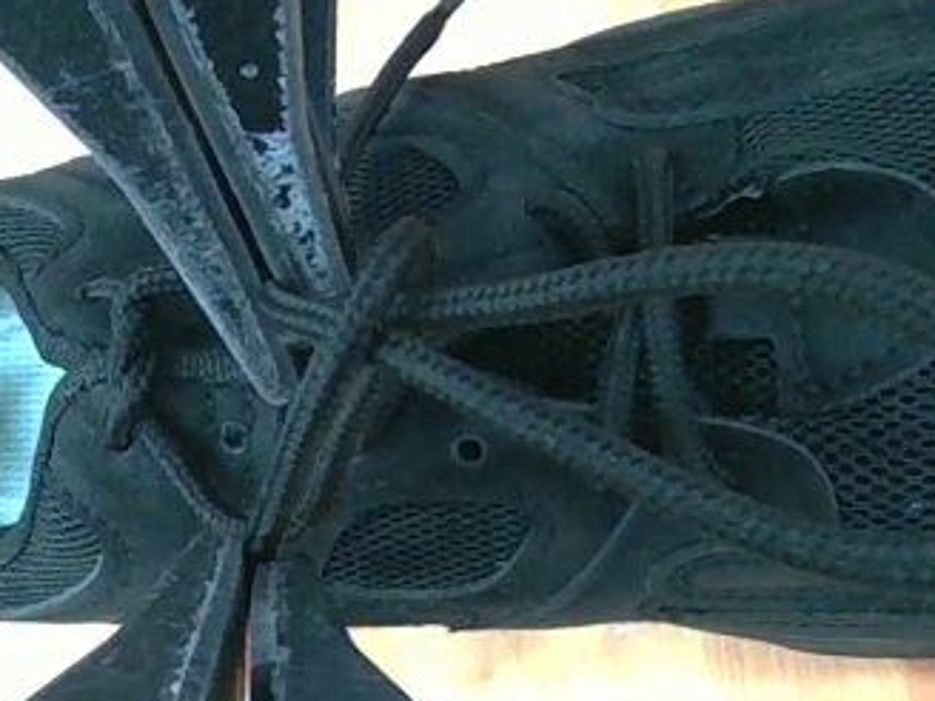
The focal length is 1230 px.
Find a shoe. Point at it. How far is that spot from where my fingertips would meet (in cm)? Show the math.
Where the fingertips would meet: at (249, 566), depth ≈ 14.9 cm
Shoe: at (927, 317), depth ≈ 12.9 cm
Ahead = object depth − fingertip depth = 12.9 − 14.9 = -2.0 cm
Right of the fingertips ≈ 7.3 cm
Down from the fingertips ≈ -2.9 cm
Distance = √(ahead² + right² + down²) = √((-2.0)² + 7.3² + (-2.9)²) = 8.1 cm
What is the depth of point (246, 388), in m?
0.16
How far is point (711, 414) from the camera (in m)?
0.14
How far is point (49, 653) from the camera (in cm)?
31.2
